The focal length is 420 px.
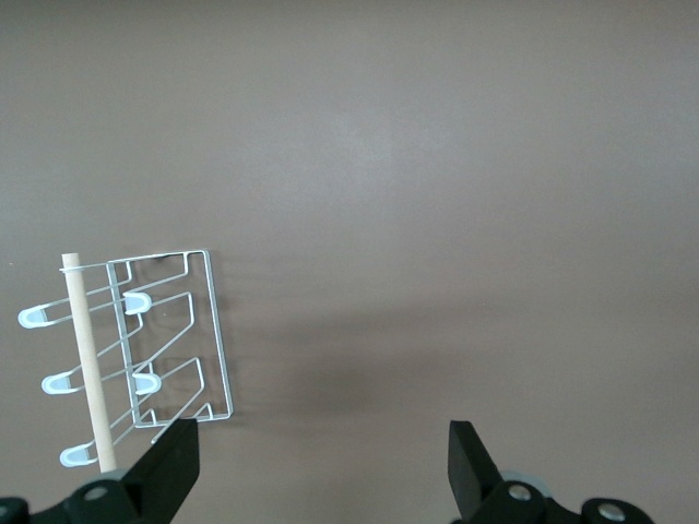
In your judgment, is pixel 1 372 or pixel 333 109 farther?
pixel 1 372

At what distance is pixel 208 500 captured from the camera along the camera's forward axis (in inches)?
23.14

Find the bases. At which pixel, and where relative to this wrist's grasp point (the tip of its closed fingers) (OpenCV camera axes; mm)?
(146, 383), offset (-193, 53, 251)

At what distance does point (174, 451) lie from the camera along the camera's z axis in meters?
0.13

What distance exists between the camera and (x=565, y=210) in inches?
20.92

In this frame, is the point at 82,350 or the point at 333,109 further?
the point at 333,109

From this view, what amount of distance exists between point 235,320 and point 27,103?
38.2 centimetres

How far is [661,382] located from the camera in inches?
21.70

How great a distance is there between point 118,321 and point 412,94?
1.576 ft

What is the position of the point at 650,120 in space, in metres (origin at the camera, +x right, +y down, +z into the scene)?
(0.367, -0.180, 0.517)

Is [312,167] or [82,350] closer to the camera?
[82,350]

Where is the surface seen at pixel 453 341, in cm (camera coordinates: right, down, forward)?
(13.2, 9.7, 55.3)

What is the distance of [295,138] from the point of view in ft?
1.74

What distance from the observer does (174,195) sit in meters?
0.54

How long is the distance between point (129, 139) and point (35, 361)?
0.33 meters

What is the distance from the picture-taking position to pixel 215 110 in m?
0.53

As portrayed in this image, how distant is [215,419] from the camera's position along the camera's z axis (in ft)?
1.86

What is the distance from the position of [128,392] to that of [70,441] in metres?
0.12
